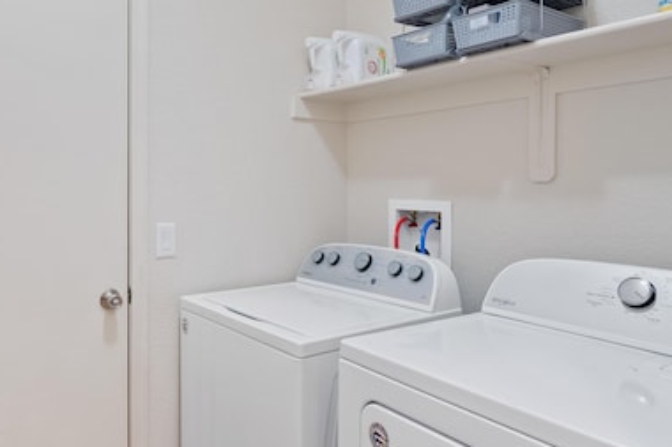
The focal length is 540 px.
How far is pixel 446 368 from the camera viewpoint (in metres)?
1.09

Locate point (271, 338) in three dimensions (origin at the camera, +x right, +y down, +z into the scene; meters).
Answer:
(-0.17, 0.29, 1.39)

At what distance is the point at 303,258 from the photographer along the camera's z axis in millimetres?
2194

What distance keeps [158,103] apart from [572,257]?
135 centimetres

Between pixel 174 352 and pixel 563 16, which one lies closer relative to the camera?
pixel 563 16

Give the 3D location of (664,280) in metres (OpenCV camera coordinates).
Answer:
(0.71, 0.12, 1.32)

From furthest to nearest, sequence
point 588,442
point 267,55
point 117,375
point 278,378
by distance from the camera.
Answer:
point 267,55
point 117,375
point 278,378
point 588,442

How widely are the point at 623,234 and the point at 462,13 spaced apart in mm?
735

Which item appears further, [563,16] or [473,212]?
[473,212]

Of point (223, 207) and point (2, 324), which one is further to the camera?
point (223, 207)

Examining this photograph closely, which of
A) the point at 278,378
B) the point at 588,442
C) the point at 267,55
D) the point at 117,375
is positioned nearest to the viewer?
the point at 588,442

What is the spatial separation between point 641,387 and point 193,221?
4.39 ft

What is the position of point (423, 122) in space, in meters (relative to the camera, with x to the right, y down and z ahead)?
(0.31, -0.37, 2.01)

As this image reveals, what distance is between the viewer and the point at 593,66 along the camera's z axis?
156 centimetres

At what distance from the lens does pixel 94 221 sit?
1617 mm

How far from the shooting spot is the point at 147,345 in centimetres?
176

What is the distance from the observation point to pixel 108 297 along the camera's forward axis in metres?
1.65

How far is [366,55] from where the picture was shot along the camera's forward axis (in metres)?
2.01

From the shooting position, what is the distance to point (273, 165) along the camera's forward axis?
2069 millimetres

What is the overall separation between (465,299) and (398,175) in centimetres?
51

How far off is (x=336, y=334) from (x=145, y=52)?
1.10 metres

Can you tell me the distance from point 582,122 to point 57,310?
163cm

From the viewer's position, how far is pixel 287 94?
2.10 meters
